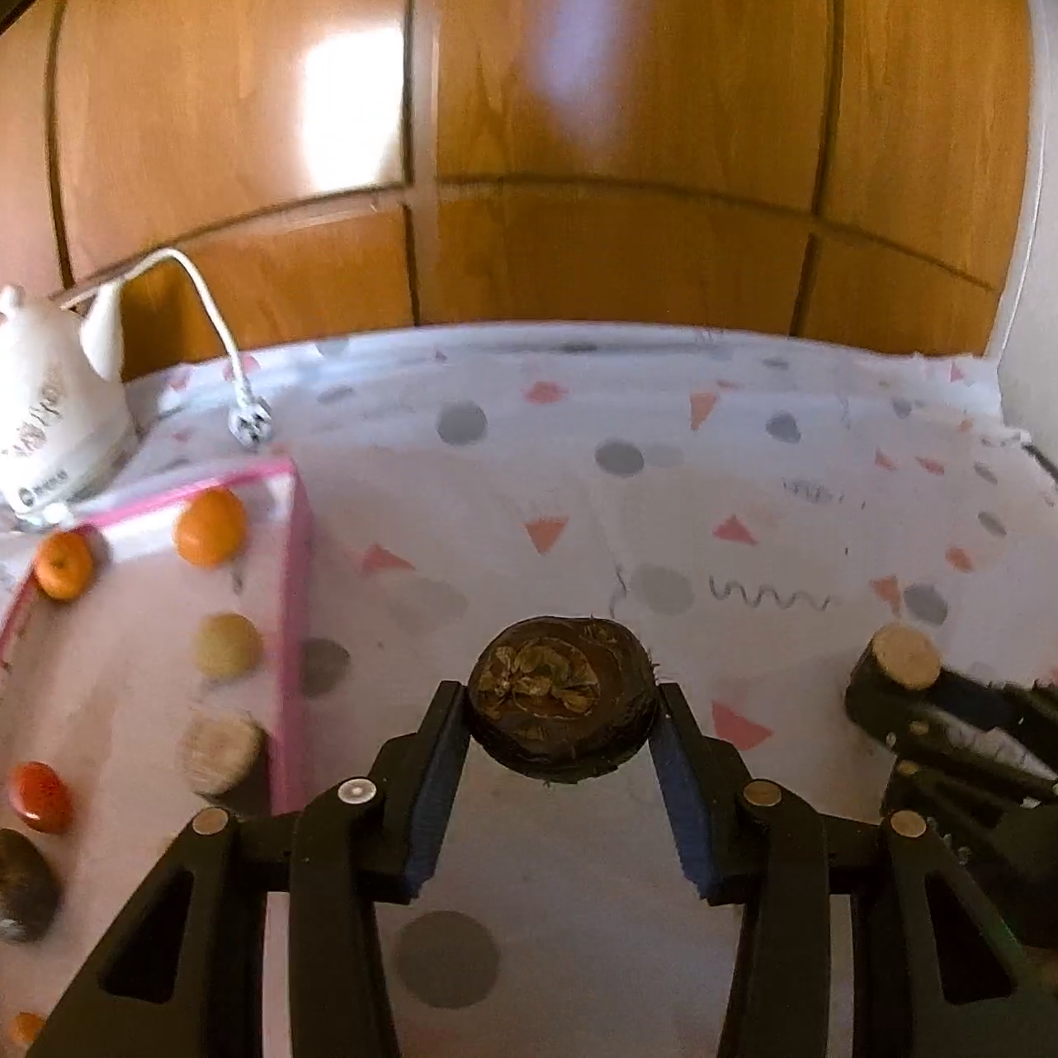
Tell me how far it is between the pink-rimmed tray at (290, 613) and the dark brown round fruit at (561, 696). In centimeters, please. 12.4
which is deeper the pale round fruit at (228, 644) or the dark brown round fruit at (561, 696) pale round fruit
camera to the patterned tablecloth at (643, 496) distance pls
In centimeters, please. 28.4
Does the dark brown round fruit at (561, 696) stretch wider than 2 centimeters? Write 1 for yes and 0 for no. 1
